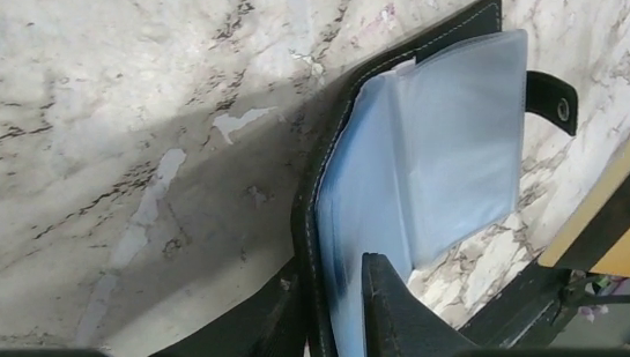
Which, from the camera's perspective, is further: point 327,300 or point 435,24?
point 435,24

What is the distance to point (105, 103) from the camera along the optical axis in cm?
12.1

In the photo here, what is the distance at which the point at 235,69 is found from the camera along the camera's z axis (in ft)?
0.460

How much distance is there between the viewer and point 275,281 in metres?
0.118

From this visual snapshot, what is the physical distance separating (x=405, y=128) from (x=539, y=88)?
0.070 meters

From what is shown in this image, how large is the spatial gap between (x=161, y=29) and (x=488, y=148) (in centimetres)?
14.0

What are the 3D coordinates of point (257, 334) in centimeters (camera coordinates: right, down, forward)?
(-1.0, 2.7, 8.5)

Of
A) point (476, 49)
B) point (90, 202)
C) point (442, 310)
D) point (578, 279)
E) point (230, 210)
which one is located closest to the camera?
point (90, 202)

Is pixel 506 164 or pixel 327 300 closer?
pixel 327 300

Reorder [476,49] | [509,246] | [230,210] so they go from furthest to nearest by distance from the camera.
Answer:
[509,246] → [476,49] → [230,210]

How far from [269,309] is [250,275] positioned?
7.1 centimetres

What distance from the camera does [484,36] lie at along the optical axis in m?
0.196

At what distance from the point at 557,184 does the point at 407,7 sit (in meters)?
0.208

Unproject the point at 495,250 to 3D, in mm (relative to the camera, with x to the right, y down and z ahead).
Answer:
(109, 43, 292)

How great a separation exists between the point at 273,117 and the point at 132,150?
0.042 meters

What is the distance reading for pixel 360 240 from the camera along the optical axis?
0.520 ft

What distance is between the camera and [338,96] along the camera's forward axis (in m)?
0.165

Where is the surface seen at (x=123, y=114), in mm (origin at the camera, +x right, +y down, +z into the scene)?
(-45, -15, 125)

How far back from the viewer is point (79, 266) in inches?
5.08

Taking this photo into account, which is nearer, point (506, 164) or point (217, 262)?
point (217, 262)

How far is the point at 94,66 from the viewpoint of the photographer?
11.7cm

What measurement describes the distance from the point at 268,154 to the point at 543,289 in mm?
305

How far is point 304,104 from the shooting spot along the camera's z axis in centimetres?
16.0
